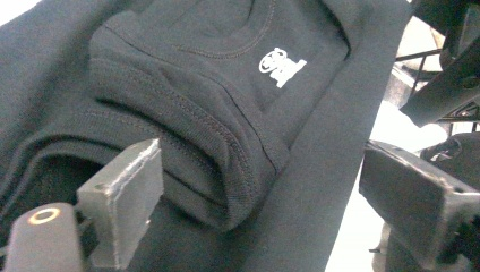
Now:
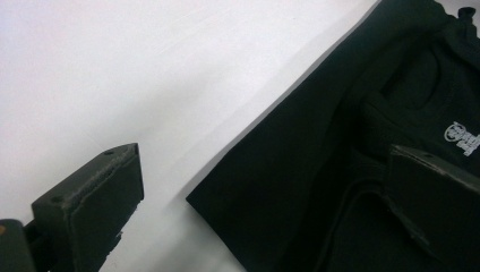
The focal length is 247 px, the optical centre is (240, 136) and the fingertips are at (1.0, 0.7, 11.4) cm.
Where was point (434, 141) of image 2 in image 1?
[244, 74]
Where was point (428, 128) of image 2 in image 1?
[237, 59]
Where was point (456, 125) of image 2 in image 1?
[276, 51]
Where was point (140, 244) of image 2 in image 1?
out of view
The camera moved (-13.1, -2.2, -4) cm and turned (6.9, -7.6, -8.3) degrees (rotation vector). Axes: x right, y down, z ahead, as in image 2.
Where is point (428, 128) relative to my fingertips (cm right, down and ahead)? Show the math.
Match in image 1: (237, 59)
Lens distortion: small
With the camera's turn undone = (237, 59) rotated by (-6.9, 7.6, 8.3) degrees = (278, 93)
Shift in x = 278 − 428 = -150 px
Pixels from centre = 278 − 240 = 38 px
Depth = (focal length × move right − pixels from centre × move ahead) ÷ shift = (247 × (-13.1) − 38 × (-4)) ÷ (-150) = (-3235.7 − (-152)) ÷ (-150) = -3083.7 ÷ (-150) = 20.6 cm
Right of the camera ≈ 15.9 cm
Down from the camera ≈ -0.6 cm
Offset = (right, down, depth) − fingertips = (15.9, -0.6, 20.6) − (1.0, 0.7, 11.4) = (14.9, -1.3, 9.2) cm
If I closed now, would that point be between the fingertips? no
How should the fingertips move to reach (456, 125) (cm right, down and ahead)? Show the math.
Match in image 1: (276, 51)
Lens distortion: small
With the camera's turn undone = (276, 51) rotated by (-6.9, 7.6, 8.3) degrees = (318, 89)
Shift in x = 318 − 456 = -138 px
Pixels from centre = 318 − 240 = 78 px
Depth = (focal length × move right − pixels from centre × move ahead) ÷ shift = (247 × (-13.1) − 78 × (-4)) ÷ (-138) = (-3235.7 − (-312)) ÷ (-138) = -2923.7 ÷ (-138) = 21.2 cm
Right of the camera ≈ 18.9 cm
Down from the camera ≈ -1.0 cm
Offset = (right, down, depth) − fingertips = (18.9, -1.0, 21.2) − (1.0, 0.7, 11.4) = (17.9, -1.7, 9.8) cm
If I closed now, would that point be between the fingertips? no
